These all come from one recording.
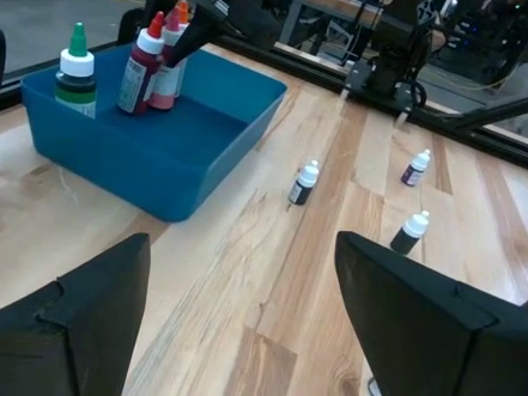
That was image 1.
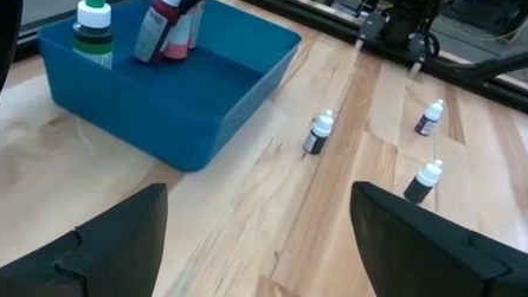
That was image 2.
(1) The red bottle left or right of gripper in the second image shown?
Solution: left
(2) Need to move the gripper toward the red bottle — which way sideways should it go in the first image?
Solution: left
